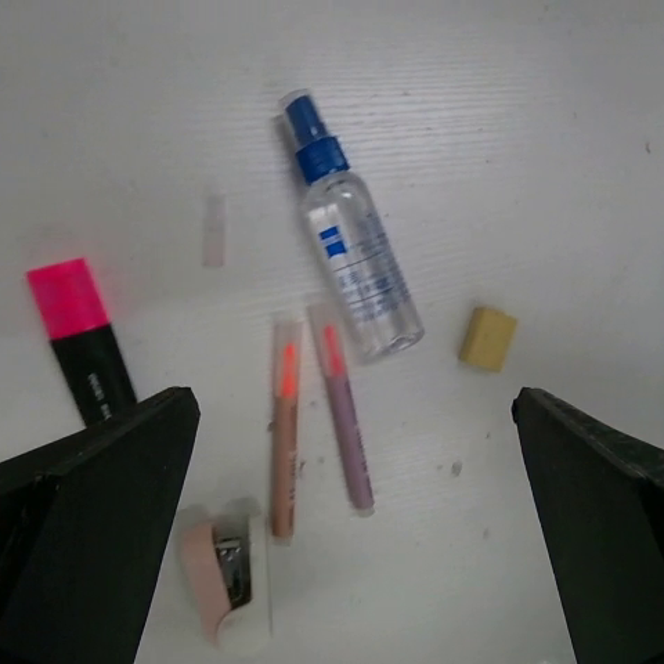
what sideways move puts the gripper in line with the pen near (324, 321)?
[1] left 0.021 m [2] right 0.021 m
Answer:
[1]
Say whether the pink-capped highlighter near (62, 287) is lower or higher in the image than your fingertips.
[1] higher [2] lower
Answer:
[1]
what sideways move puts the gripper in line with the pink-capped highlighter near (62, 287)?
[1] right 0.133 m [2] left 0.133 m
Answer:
[2]
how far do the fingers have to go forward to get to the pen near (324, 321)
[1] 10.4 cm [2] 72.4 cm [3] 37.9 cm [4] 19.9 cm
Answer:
[1]
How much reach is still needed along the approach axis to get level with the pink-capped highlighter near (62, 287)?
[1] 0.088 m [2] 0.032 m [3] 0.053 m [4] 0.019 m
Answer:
[1]
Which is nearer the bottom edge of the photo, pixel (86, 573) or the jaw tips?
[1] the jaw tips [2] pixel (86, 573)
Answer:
[2]
